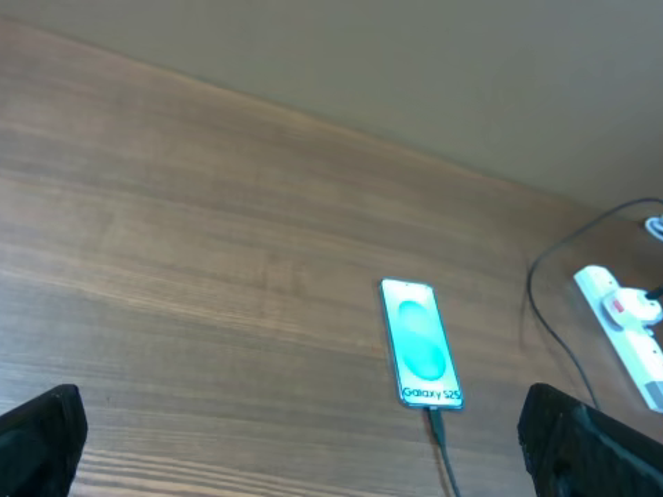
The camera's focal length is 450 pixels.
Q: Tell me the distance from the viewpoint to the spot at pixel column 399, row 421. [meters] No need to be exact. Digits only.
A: 0.42
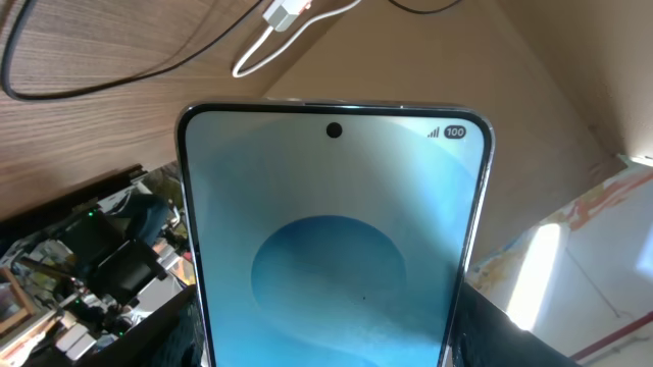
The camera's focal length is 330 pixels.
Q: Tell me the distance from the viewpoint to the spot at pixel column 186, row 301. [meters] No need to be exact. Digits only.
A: 0.09
